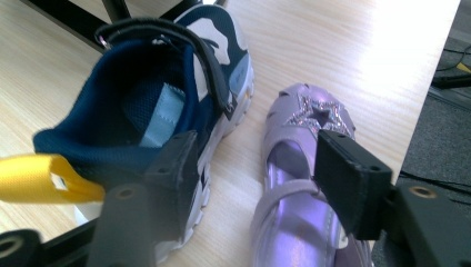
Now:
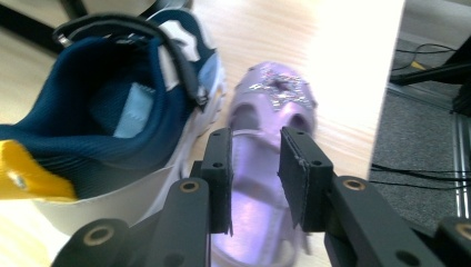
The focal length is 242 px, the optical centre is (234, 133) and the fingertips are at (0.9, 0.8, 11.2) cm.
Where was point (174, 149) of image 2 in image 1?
[200, 155]
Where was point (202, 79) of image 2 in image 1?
[232, 84]
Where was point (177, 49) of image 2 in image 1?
[210, 57]
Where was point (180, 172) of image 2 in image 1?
[203, 174]
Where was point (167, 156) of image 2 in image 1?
[192, 162]
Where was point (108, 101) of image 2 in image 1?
[140, 101]
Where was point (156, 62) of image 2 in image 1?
[189, 68]
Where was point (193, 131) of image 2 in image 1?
[219, 134]
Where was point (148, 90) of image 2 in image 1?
[178, 92]
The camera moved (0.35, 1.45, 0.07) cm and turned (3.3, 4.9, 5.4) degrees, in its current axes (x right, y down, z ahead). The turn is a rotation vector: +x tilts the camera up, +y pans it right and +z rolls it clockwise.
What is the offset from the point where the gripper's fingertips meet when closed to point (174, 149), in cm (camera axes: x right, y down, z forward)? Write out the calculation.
Match in image 1: (200, 155)
Lens distortion: small
With the camera's turn undone = (200, 155) rotated by (-3.3, -4.9, -5.4) degrees = (181, 174)
Disparity in y = 174 − 149 = 25 px
Pixels from centre = 174 − 133 = 41 px
Depth = (focal length × move down − pixels from centre × move ahead) ÷ disparity = (242 × 1.45 − 41 × 0.07) ÷ 25 = (350.9 − 2.87) ÷ 25 = 348.03 ÷ 25 = 13.9 cm
Right of the camera = (x − centre x) × depth ÷ focal length = (174 − 234) × 13.9 ÷ 242 = -3.4 cm
Down from the camera = (y − centre y) × depth ÷ focal length = (149 − 133) × 13.9 ÷ 242 = 0.9 cm
From the fingertips = (right, down, depth) − fingertips = (-3.4, 0.9, 13.9) − (0.9, 0.8, 11.2) = (-4.3, 0.1, 2.7) cm
If I closed now, would that point be between the fingertips? no
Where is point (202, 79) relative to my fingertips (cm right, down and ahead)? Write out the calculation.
Match in image 1: (232, 84)
Lens distortion: small
With the camera's turn undone = (232, 84) rotated by (-3.3, -4.9, -5.4) degrees = (207, 100)
Disparity in y = 100 − 79 = 21 px
Pixels from centre = 100 − 133 = -33 px
Depth = (focal length × move down − pixels from centre × move ahead) ÷ disparity = (242 × 1.45 − (-33) × 0.07) ÷ 21 = (350.9 − (-2.31)) ÷ 21 = 353.21 ÷ 21 = 16.8 cm
Right of the camera = (x − centre x) × depth ÷ focal length = (202 − 234) × 16.8 ÷ 242 = -2.2 cm
Down from the camera = (y − centre y) × depth ÷ focal length = (79 − 133) × 16.8 ÷ 242 = -3.7 cm
From the fingertips = (right, down, depth) − fingertips = (-2.2, -3.7, 16.8) − (0.9, 0.8, 11.2) = (-3.1, -4.5, 5.6) cm
If I closed now, would that point be between the fingertips? no
